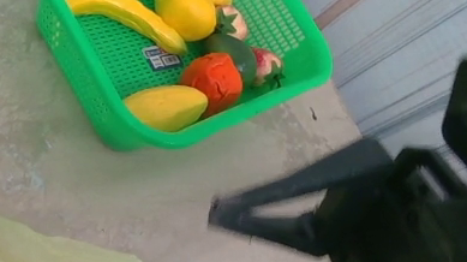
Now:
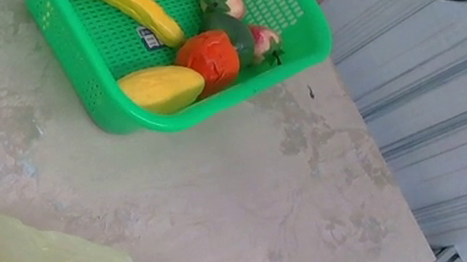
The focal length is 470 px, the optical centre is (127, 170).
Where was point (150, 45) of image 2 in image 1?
[155, 65]
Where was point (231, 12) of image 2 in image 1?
[235, 33]
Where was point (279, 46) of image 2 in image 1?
[280, 70]
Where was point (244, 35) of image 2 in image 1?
[247, 57]
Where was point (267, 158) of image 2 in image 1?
[269, 176]
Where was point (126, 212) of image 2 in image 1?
[130, 225]
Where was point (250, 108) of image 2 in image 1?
[253, 128]
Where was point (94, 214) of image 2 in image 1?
[99, 226]
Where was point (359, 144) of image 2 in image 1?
hidden
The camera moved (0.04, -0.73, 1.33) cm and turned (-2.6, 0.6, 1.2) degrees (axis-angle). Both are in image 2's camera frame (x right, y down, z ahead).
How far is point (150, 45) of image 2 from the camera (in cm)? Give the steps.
Match in image 1: (155, 65)
Lens distortion: small
Without the rotation = (155, 65) rotated by (2.6, -0.6, -1.2) degrees = (148, 42)
Disparity in y = 42 - 45 = -3 px, too small to triangulate
Depth by eye: about 56.9 cm
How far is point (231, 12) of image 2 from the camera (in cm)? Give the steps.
Match in image 1: (235, 33)
Lens distortion: small
Without the rotation = (235, 33) rotated by (2.6, -0.6, -1.2) degrees = (228, 8)
Disparity in y = 8 - 12 = -4 px, too small to triangulate
Depth by eye: about 59.7 cm
